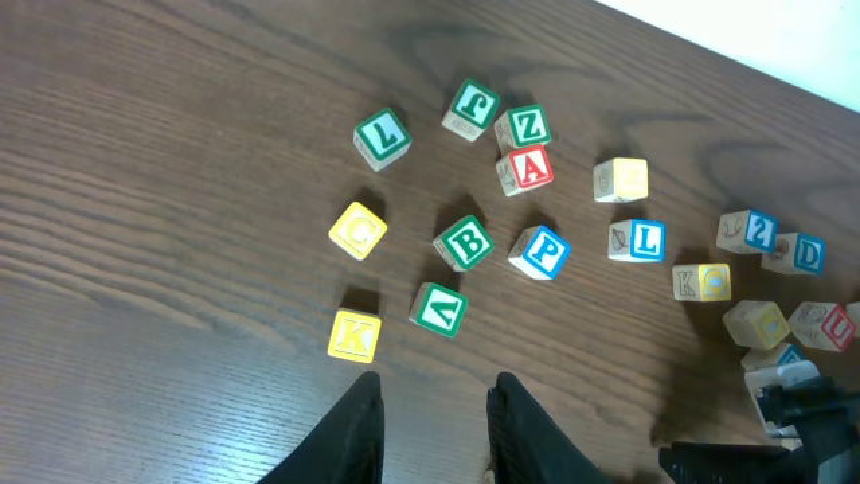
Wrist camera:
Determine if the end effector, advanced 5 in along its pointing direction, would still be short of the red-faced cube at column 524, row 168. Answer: Yes
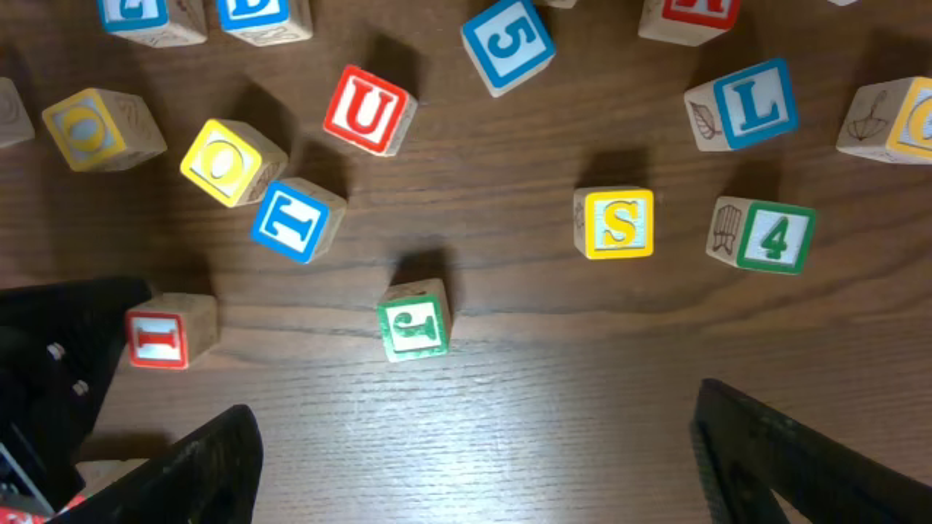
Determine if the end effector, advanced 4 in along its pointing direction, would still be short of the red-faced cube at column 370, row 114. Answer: Yes
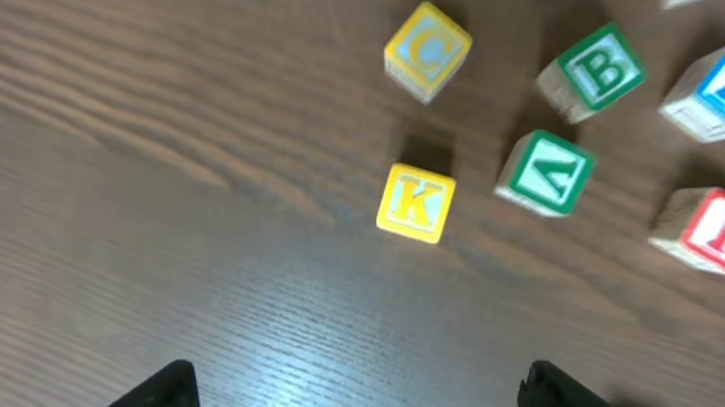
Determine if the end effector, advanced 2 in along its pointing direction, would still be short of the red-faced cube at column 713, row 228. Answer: Yes
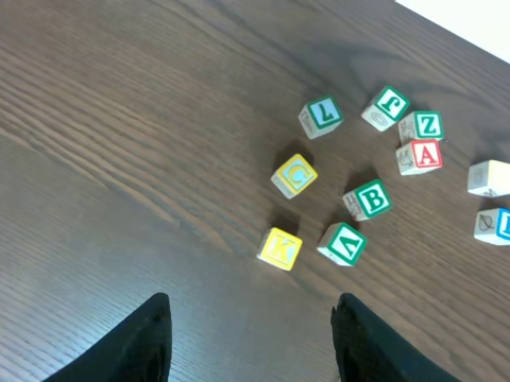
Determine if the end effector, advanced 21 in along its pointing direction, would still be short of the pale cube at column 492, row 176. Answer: No
